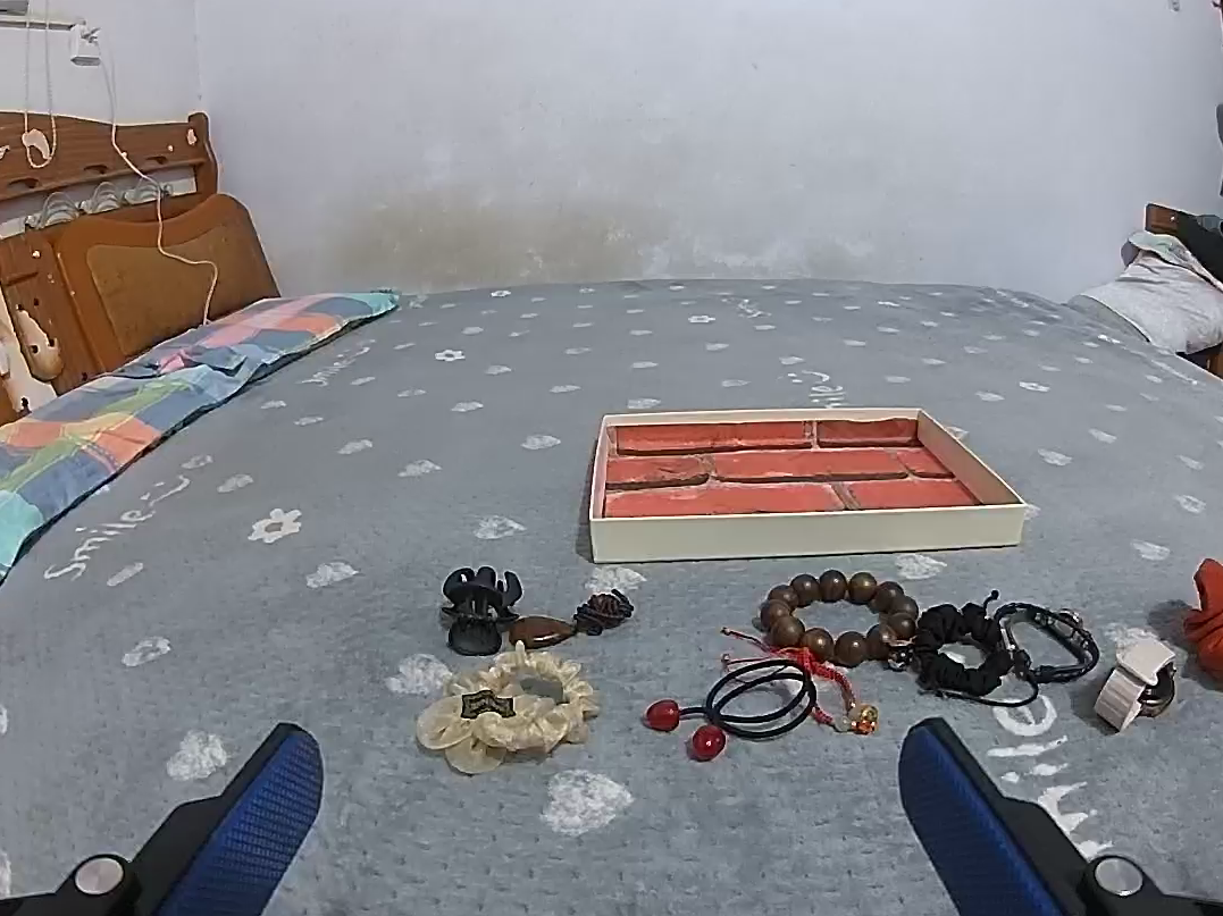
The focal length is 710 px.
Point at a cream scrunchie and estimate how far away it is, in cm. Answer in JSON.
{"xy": [539, 723], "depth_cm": 30.5}
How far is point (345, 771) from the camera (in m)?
0.311
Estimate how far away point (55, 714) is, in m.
0.338
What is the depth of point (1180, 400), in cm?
80.9
